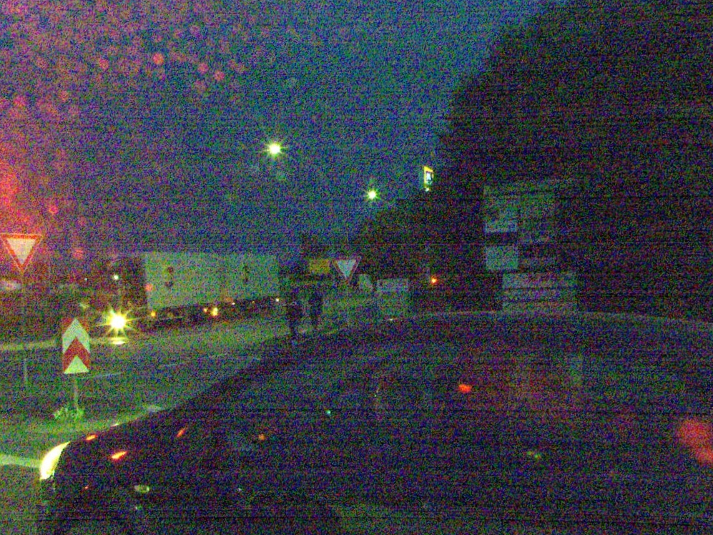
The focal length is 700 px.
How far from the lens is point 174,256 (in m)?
36.9

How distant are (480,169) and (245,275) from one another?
21.8 m

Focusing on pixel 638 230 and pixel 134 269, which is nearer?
pixel 638 230

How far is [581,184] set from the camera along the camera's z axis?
24.9m

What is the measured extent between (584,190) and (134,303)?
2132cm

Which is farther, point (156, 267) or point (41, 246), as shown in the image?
point (156, 267)

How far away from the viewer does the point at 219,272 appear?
1631 inches

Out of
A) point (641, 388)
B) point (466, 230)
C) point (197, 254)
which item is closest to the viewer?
point (641, 388)

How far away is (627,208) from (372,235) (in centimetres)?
3314

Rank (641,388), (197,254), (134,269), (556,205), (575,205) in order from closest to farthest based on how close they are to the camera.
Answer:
(641,388) → (575,205) → (556,205) → (134,269) → (197,254)

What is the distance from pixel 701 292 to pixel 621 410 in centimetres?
2193

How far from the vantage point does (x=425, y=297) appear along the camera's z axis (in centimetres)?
4897

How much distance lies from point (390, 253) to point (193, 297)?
21872 millimetres

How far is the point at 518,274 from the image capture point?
1157 inches

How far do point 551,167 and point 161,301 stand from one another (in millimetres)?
19973

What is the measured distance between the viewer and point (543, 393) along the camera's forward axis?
8.22ft

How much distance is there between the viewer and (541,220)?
1006 inches

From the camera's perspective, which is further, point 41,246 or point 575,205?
point 575,205

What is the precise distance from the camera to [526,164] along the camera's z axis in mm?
26104

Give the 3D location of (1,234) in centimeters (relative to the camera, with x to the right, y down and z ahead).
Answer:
(-665, -59, 1259)

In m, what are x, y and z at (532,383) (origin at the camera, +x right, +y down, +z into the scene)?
(0.61, 0.39, 2.50)

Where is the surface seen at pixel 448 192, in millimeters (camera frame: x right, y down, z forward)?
(3347, -2691, 26928)

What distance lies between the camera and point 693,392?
230 cm
